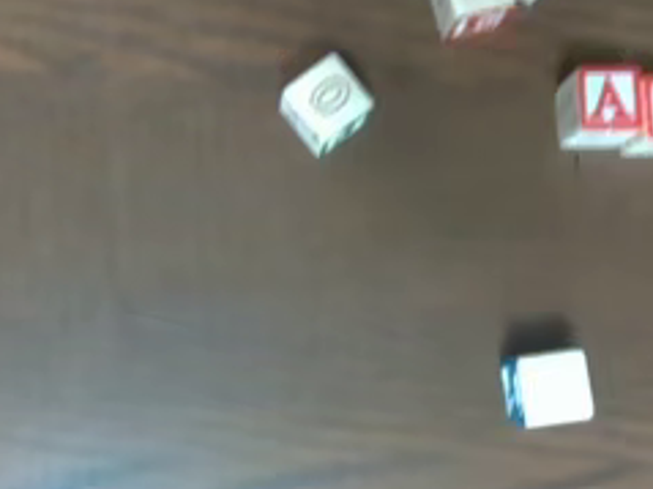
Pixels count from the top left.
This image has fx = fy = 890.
Operator: Measuring how far the football cube at x=545, y=378 is from the block at x=326, y=102, with the tape's end hooked on the football cube at x=545, y=378, which way does the tape run across the photo: right or left?
Robot: Left.
Operator: If the image is revealed gradually from the bottom up, which of the football cube at x=545, y=378 or the block at x=326, y=102 appears last?
Robot: The block.
Operator: After a horizontal flip of the image, would the block at x=326, y=102 sit on the left side of the football cube at x=545, y=378?
Robot: No.
